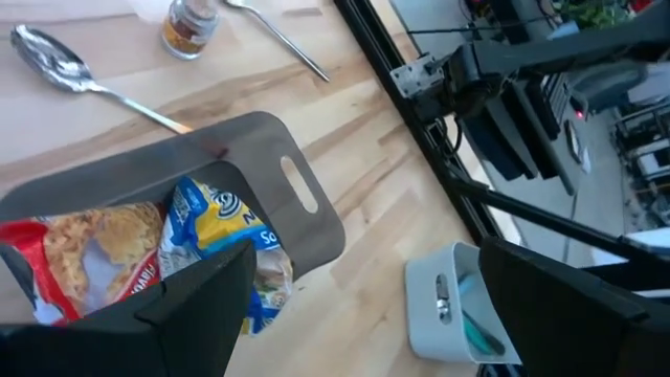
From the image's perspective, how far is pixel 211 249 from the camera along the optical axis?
0.19 metres

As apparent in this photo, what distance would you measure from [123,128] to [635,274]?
26.14 inches

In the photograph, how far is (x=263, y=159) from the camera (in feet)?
1.04

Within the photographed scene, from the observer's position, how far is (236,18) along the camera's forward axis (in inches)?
15.84

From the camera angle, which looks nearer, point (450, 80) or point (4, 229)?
point (4, 229)

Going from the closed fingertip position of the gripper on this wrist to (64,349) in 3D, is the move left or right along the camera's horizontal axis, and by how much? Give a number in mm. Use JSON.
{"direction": "left", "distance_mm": 44}

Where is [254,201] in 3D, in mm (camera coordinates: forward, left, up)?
(341, 83, -10)

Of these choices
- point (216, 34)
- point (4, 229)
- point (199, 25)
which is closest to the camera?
point (4, 229)

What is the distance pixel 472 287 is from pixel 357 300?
0.24 m

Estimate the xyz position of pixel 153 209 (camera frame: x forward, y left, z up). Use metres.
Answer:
(0.236, 0.129, -0.013)

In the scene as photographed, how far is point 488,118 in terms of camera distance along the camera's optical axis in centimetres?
161.1

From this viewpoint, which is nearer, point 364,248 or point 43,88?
point 43,88

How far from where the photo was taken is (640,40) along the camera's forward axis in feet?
1.44

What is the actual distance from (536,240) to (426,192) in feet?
9.78

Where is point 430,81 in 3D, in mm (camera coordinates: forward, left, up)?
(623, -171, 204)

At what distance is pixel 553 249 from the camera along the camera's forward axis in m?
3.20

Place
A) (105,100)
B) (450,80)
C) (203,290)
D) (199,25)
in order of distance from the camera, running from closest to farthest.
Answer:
(203,290) → (105,100) → (199,25) → (450,80)

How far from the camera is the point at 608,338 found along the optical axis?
6.2cm

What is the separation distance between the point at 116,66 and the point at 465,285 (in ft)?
1.72

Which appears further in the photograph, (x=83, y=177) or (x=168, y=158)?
(x=168, y=158)

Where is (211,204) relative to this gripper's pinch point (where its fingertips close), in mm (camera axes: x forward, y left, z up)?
(76, 79, 12)

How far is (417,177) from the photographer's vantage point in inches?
21.70

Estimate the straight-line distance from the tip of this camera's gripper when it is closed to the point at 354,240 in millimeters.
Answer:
309

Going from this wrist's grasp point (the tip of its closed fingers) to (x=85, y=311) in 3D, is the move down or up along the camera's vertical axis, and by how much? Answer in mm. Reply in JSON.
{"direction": "down", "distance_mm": 33}

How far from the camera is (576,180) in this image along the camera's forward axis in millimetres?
964

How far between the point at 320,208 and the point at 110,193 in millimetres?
161

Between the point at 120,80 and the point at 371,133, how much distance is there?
32.1 cm
